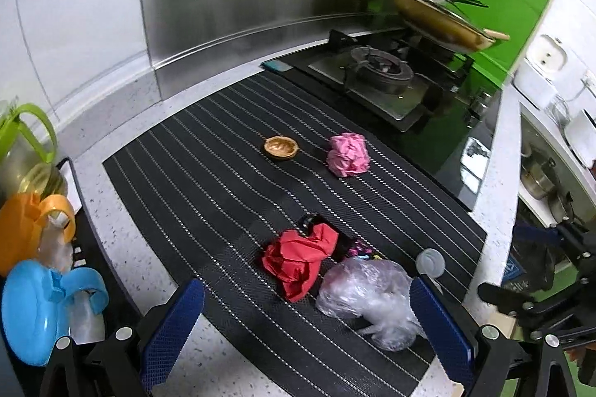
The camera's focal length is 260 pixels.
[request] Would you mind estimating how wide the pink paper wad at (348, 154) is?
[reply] 0.048 m
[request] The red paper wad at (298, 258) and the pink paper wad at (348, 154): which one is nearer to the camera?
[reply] the red paper wad
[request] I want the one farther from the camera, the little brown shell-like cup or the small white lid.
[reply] the little brown shell-like cup
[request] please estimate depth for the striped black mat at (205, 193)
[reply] 0.250 m
